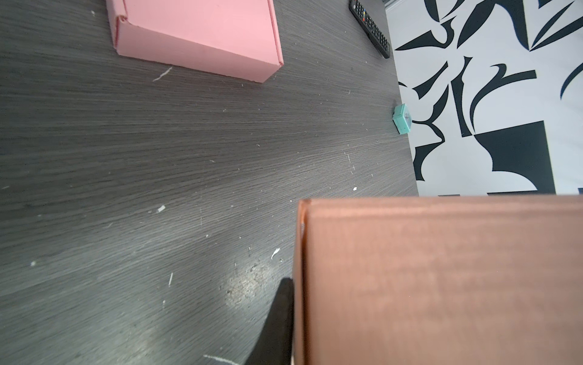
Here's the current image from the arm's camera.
gripper approach offset of the pink box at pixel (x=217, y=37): 6 in
the pink box lateral side relative to the gripper: Left
Up/down to aim the gripper at the pink box (camera frame): Up
